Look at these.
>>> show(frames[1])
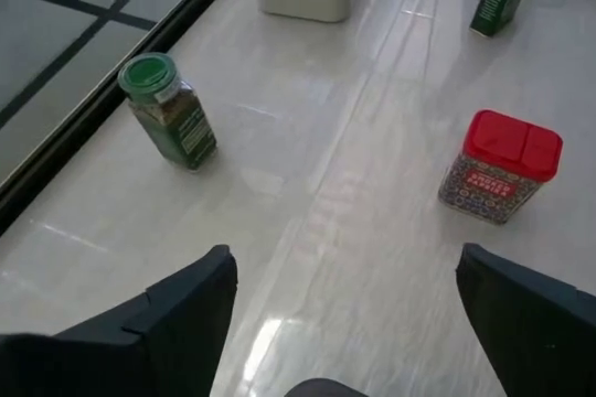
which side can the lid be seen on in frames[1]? Right
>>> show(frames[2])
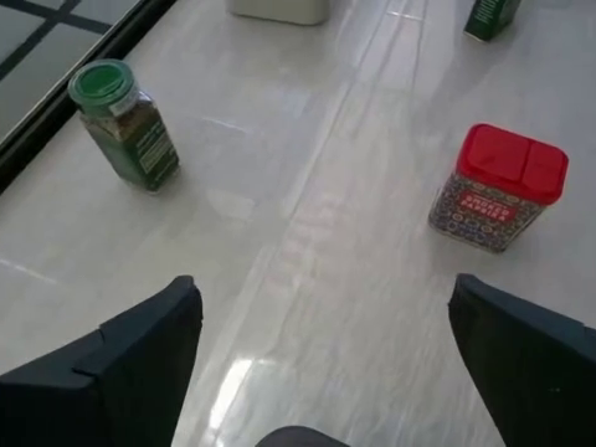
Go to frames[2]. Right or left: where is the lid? Right
